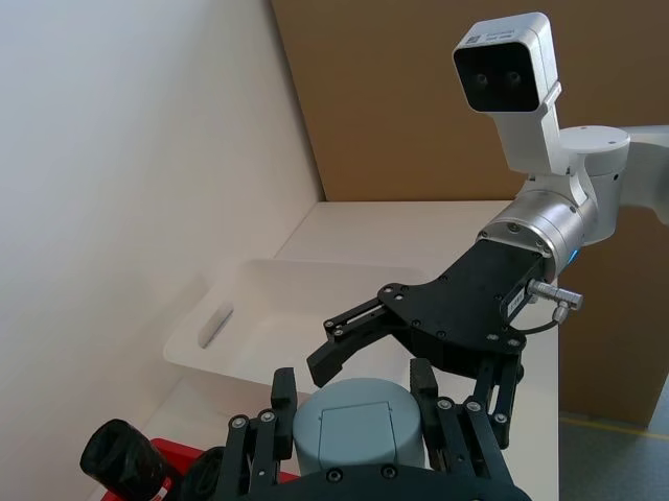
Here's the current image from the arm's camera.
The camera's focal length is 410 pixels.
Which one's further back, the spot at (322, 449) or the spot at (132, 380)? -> the spot at (132, 380)
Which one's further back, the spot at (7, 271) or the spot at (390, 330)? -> the spot at (7, 271)
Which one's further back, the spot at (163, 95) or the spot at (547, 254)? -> the spot at (163, 95)
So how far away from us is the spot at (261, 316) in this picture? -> 65.0 centimeters
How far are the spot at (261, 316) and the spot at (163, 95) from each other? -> 35.1 centimeters
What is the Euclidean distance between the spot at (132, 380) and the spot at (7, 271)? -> 21.0 centimeters
